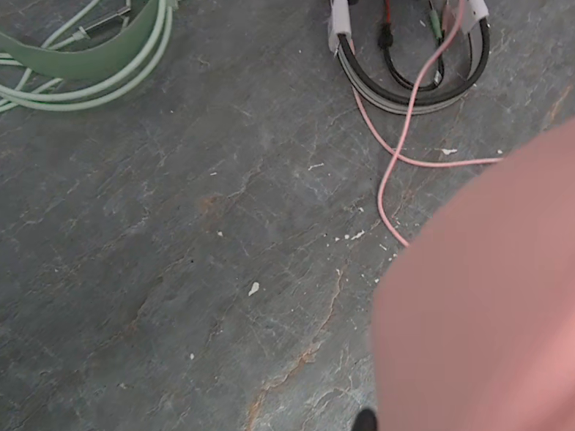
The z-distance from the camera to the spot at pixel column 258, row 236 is 45.0 cm.
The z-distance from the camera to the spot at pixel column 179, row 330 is 43.0 cm.
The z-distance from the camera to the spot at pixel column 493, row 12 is 52.2 cm.
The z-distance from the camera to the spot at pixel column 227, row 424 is 40.9 cm.
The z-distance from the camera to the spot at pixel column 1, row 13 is 51.7 cm.
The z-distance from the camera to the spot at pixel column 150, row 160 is 47.2 cm.
